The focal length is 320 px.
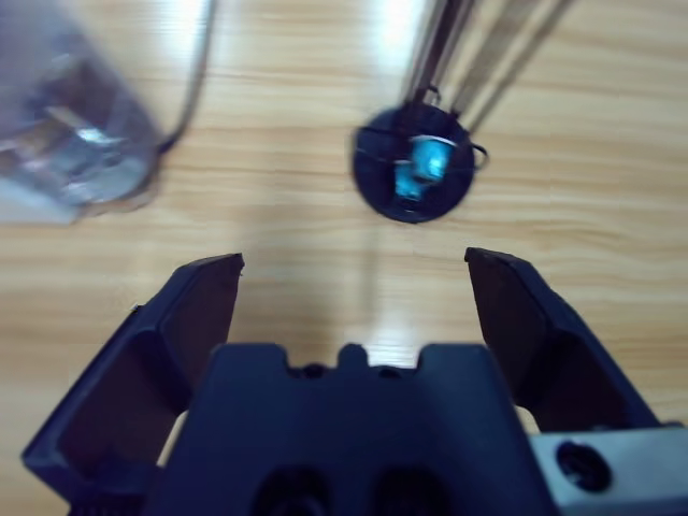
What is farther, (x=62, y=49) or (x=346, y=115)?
(x=346, y=115)

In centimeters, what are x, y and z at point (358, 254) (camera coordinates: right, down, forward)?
(0.5, -1.6, 27.4)

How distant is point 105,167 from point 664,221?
46.6cm

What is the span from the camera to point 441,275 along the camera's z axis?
275 mm

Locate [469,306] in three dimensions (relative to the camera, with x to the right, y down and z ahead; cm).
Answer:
(9.9, 2.9, 27.1)

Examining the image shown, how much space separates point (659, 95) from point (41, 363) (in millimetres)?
619

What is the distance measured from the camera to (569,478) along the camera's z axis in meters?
0.043

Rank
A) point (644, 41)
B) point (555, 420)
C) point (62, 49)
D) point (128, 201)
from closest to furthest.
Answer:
point (555, 420), point (62, 49), point (128, 201), point (644, 41)

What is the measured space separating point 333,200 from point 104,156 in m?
0.165

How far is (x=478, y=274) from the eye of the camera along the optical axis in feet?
0.367

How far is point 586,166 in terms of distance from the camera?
0.969 ft

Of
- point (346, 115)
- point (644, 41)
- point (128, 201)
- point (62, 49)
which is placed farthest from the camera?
point (644, 41)

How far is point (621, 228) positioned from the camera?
0.945 feet

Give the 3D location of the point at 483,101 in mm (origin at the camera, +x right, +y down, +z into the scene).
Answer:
(124, -162, 301)

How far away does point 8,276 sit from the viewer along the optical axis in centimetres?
25.8

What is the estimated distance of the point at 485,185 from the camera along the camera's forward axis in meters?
0.289

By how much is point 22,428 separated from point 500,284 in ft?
1.176

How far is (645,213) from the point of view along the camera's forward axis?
0.291m

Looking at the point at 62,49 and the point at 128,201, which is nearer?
the point at 62,49

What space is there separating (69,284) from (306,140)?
0.233m

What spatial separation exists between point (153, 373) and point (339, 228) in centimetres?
21.4

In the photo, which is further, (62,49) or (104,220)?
(104,220)

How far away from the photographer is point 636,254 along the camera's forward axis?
285 millimetres
